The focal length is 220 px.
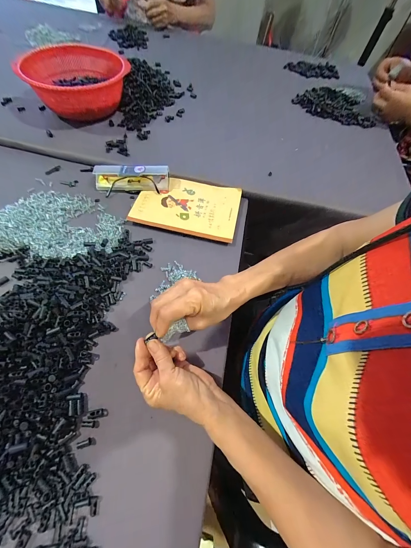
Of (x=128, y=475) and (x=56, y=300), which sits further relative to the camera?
(x=56, y=300)

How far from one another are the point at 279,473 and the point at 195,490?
10.0cm

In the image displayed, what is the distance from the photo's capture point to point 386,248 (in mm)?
215

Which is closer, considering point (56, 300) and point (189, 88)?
point (56, 300)

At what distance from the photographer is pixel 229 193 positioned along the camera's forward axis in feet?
1.646

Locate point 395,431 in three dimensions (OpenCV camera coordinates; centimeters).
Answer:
(11.9, 10.0, 13.9)

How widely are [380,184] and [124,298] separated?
36.81 inches

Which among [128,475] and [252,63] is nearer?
[128,475]

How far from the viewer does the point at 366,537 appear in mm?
196

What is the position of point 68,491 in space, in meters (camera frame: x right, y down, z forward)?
(-0.155, 0.247, 0.231)

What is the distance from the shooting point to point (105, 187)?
48.6 cm

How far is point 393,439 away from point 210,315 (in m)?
0.185

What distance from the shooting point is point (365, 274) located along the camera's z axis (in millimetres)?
225

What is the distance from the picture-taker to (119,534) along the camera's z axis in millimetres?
220

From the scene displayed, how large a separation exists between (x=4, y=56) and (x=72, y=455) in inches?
49.16

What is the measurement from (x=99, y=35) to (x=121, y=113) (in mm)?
659

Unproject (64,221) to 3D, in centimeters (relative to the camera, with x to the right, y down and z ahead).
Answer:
(-27.4, -9.8, 42.9)

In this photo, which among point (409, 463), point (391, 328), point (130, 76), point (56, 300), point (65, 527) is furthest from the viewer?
point (130, 76)

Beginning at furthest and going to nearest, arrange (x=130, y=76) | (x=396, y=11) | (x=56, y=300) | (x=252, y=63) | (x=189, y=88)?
(x=396, y=11) > (x=252, y=63) > (x=189, y=88) > (x=130, y=76) > (x=56, y=300)

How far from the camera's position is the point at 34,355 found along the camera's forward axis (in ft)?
0.946

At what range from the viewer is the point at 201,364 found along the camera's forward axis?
1.056 feet

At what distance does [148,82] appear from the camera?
2.130 ft

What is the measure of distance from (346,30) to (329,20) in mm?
152
